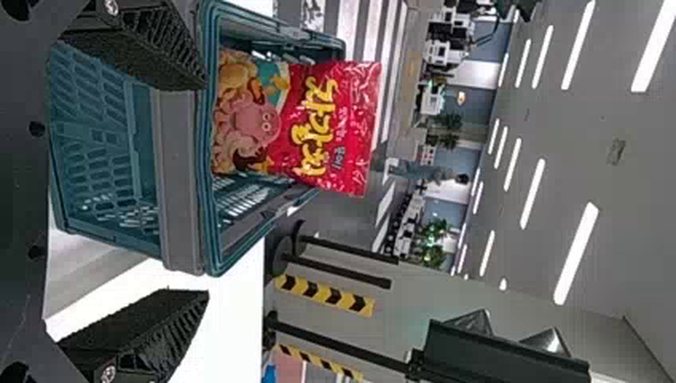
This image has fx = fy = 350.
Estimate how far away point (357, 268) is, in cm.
314.4
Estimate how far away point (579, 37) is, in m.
5.110
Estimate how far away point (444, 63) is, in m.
8.542
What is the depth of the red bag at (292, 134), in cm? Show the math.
True size ~ 14.0 cm
Edges: (287, 174), (301, 64)
Apparent size = sqrt((301 - 287)**2 + (174 - 64)**2) = 111 px
Depth = focal length * true size / apparent size = 350 * 14.0 / 111 = 44.1 cm
